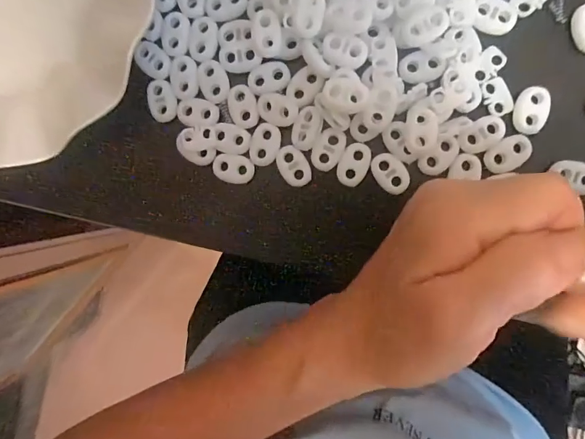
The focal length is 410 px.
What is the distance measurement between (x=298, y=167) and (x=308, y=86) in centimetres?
4.2

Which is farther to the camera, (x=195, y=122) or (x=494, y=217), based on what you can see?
(x=195, y=122)

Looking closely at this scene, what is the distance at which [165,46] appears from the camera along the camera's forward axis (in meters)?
0.217

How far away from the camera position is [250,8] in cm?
21.1

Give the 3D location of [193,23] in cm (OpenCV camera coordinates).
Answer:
(-5.2, -10.3, 21.5)

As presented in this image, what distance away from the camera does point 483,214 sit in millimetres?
136

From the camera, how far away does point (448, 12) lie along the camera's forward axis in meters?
0.197

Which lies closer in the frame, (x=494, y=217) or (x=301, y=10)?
(x=494, y=217)

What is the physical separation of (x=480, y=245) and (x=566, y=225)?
0.108 ft

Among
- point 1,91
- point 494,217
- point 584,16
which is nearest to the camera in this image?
point 494,217

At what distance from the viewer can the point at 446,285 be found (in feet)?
0.453

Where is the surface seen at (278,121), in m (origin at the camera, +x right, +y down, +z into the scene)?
(-0.007, -0.051, 0.213)

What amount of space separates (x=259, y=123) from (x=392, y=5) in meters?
0.086

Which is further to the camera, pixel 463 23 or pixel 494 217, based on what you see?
pixel 463 23

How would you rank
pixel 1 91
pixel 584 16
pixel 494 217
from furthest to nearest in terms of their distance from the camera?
pixel 1 91, pixel 584 16, pixel 494 217

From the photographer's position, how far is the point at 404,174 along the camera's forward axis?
0.208m

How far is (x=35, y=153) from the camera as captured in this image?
217mm

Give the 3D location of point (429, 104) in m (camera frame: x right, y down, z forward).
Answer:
(0.068, -0.057, 0.202)

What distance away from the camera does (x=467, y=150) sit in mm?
204

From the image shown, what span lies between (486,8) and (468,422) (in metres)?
0.257

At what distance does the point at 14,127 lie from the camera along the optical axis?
21.8cm

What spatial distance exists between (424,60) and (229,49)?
0.099 metres

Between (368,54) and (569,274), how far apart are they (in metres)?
0.131
